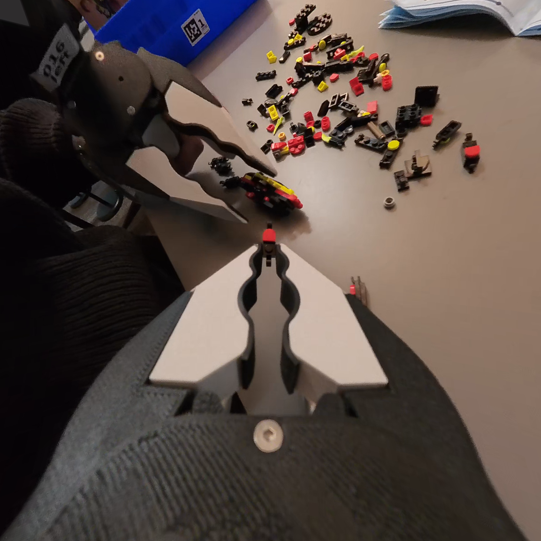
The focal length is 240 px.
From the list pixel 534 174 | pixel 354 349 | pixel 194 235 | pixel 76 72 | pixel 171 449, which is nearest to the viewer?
pixel 171 449

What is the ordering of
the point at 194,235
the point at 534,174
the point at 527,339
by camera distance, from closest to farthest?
the point at 527,339 → the point at 534,174 → the point at 194,235

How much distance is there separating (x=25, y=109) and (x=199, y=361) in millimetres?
379

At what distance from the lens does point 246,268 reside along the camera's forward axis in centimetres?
10.8

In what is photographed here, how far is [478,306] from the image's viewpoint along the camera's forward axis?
14.0 centimetres

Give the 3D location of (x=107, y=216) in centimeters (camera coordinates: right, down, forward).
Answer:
(-116.3, -38.7, 173.9)

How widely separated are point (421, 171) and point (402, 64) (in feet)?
0.440

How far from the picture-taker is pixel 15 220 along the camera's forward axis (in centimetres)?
17.8

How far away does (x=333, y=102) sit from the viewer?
242mm

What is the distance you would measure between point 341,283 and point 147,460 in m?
0.152

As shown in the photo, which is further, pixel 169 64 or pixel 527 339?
pixel 169 64

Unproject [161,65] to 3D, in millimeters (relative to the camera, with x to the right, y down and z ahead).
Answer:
(-82, -154, 181)

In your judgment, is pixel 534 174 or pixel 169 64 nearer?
pixel 534 174

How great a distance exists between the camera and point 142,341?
0.075 m

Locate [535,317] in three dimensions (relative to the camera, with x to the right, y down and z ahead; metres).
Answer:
(0.139, 0.025, 0.128)

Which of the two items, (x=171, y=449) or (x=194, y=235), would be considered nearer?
(x=171, y=449)

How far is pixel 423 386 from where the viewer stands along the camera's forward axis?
64 mm

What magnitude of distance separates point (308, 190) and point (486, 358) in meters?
0.169

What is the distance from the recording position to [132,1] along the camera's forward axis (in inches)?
13.31

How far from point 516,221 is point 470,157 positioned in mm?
51

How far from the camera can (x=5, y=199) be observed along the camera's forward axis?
0.174 m

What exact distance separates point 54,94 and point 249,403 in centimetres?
25.7

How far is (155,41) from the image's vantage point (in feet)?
1.257
